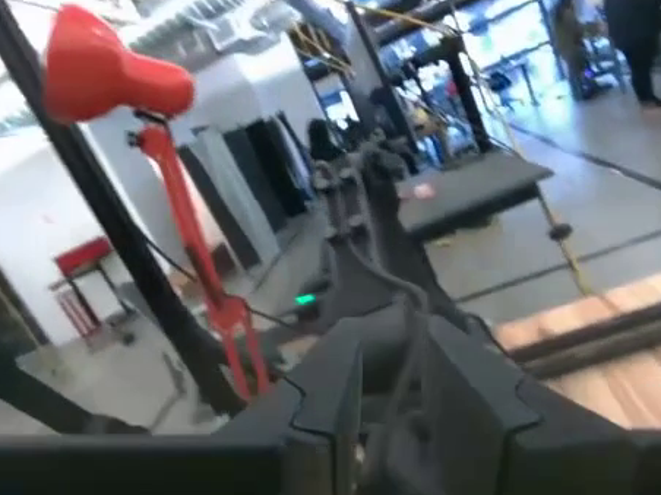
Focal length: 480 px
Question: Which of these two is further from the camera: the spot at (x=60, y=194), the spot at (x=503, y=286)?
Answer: The spot at (x=60, y=194)

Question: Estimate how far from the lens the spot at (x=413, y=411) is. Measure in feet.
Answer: 1.0 ft

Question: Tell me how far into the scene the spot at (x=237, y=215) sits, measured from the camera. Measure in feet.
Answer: 18.7 ft

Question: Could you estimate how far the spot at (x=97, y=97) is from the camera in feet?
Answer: 1.6 ft

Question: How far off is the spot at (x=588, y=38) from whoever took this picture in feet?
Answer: 17.5 ft

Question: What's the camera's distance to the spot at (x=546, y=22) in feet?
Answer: 17.6 ft

